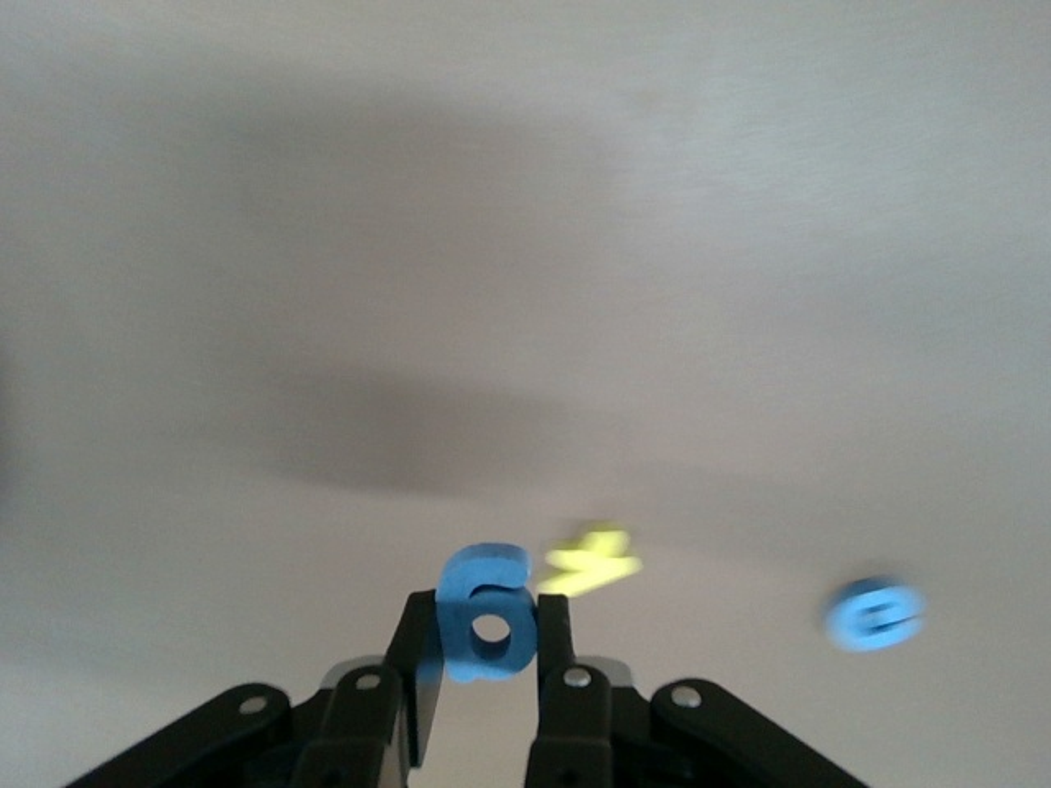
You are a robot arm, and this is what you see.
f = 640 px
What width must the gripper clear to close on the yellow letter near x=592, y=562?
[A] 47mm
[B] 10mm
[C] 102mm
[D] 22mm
[D] 22mm
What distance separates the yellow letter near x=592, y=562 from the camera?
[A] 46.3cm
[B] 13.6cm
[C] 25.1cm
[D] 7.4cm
[C] 25.1cm
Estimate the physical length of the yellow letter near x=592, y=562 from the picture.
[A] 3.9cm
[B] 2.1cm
[A] 3.9cm
